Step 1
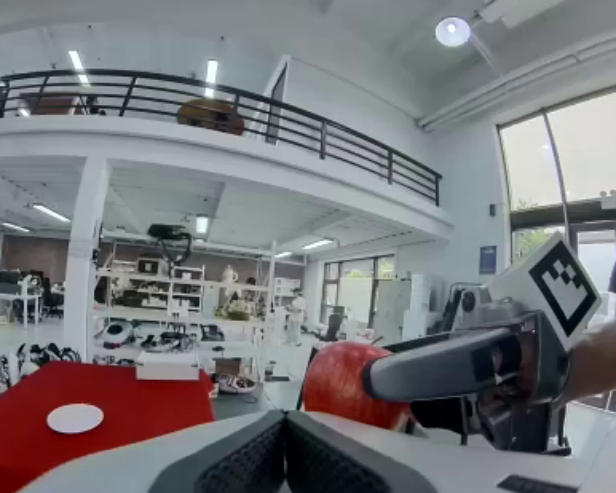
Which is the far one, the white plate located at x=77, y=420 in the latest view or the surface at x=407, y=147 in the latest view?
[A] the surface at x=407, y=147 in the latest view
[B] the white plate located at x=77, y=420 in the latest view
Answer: [A] the surface at x=407, y=147 in the latest view
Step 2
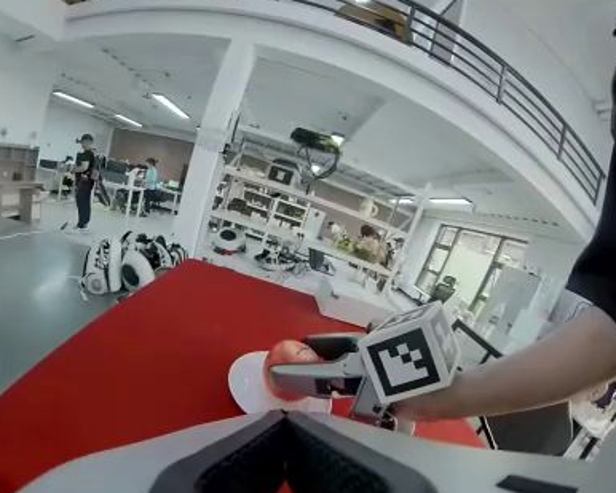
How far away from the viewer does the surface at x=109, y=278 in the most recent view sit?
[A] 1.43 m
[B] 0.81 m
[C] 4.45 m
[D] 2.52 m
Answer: [A] 1.43 m
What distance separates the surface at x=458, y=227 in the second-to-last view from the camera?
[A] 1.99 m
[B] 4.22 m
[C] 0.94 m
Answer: [B] 4.22 m
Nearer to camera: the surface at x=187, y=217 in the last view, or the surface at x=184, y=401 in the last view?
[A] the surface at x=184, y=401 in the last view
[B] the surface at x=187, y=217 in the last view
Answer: [A] the surface at x=184, y=401 in the last view
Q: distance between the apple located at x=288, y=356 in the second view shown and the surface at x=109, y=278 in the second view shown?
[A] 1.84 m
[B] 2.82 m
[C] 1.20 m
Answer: [A] 1.84 m
